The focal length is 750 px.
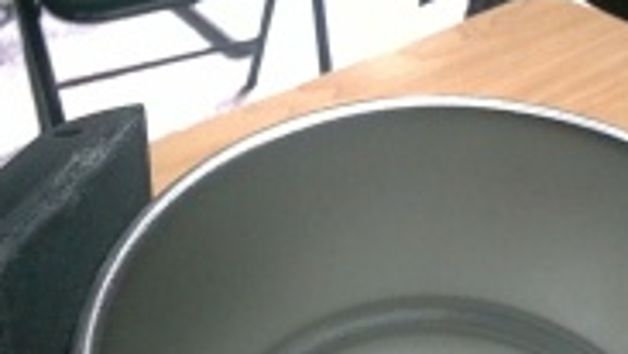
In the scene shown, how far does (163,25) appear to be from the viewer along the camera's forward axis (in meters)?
1.797

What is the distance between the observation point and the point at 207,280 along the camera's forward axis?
88mm

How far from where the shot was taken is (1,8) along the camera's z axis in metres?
1.885

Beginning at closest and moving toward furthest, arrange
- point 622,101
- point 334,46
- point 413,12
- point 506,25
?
point 622,101 → point 506,25 → point 334,46 → point 413,12

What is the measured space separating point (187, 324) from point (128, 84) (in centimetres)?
151.1

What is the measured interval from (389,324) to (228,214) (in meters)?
0.031

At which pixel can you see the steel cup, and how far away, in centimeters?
(478, 317), 10.3 centimeters

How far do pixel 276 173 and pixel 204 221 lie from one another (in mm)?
11

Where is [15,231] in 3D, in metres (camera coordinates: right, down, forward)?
(-0.027, 0.005, 0.072)

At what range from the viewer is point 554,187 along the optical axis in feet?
0.303

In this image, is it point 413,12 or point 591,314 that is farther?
point 413,12

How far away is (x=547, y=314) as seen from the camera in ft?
0.327

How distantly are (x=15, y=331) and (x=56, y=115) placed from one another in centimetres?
105.0

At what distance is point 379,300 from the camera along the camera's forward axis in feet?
0.337

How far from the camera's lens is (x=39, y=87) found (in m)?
1.049

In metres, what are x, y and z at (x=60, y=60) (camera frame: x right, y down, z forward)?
(-0.551, -0.258, 1.669)

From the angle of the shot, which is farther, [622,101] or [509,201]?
[622,101]

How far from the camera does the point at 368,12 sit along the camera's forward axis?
1.895 meters
